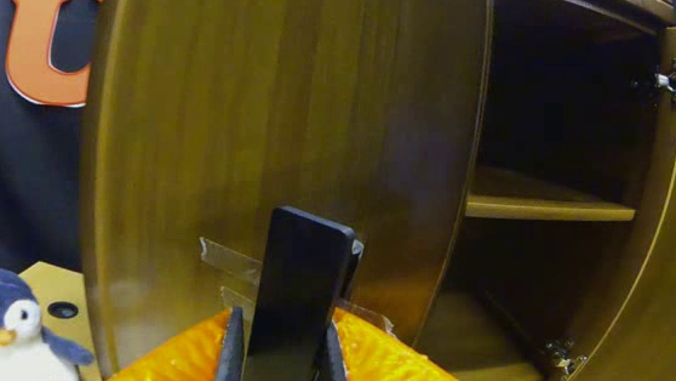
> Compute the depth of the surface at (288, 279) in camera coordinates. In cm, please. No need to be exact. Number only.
12
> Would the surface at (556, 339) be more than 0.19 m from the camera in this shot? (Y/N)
Y.
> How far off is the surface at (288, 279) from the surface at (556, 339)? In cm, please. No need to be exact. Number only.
47
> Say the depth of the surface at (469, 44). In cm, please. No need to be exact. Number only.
11
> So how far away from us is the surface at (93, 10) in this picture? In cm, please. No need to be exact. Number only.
56
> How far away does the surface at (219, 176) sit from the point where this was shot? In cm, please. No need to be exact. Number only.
19
